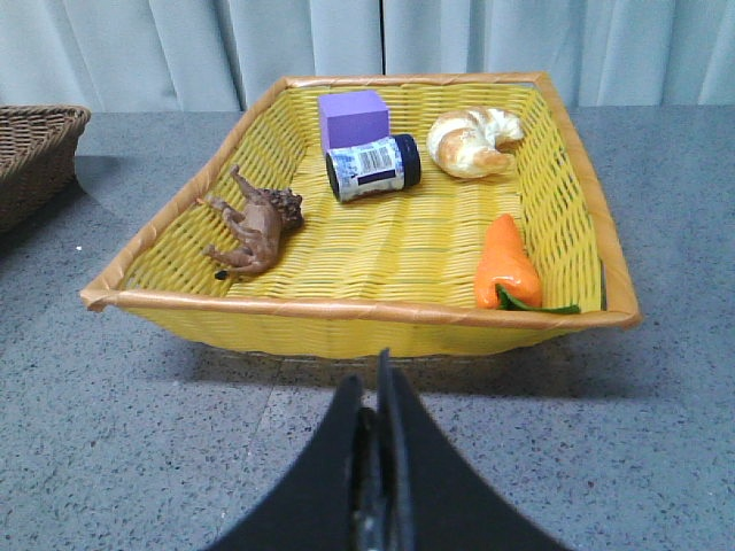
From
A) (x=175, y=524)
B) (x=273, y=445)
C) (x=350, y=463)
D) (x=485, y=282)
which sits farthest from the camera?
(x=485, y=282)

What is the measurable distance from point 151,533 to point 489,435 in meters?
0.18

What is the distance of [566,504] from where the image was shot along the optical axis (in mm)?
271

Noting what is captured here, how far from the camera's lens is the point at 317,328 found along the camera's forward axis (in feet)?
1.00

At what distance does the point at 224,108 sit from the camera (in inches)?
30.16

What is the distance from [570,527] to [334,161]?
12.92 inches

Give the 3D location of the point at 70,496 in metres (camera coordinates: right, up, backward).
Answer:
(-0.149, -0.119, -0.291)

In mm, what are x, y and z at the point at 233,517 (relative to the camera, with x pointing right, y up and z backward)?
(-63, -124, -276)

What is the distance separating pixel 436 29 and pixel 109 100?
455 mm

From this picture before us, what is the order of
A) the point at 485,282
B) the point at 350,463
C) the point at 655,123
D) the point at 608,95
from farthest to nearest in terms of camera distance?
the point at 608,95
the point at 655,123
the point at 485,282
the point at 350,463

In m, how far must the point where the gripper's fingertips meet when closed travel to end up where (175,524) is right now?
0.21

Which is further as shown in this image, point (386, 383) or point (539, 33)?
point (539, 33)

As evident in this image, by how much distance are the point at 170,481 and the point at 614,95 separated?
64.9 cm

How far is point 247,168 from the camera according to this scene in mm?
494

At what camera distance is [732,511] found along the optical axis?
0.861 feet

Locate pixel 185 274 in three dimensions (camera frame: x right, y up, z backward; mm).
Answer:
(-120, -9, -381)

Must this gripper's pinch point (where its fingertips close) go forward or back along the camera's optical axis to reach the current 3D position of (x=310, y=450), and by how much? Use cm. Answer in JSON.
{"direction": "back", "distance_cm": 3.3}

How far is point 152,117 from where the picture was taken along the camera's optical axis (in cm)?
76.2

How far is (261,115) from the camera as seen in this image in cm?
53.5

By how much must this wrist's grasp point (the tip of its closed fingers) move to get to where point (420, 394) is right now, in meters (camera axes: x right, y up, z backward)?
(0.031, -0.046, -0.216)

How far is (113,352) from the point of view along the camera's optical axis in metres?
0.38

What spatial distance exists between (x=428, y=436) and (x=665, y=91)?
2.412ft

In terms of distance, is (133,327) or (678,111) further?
(678,111)

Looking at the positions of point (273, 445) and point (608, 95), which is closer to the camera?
point (273, 445)

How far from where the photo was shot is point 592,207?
0.36 meters

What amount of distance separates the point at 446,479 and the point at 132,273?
1.005 ft

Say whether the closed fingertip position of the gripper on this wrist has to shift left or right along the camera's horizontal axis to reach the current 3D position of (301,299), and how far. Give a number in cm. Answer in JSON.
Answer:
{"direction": "left", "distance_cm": 3.6}
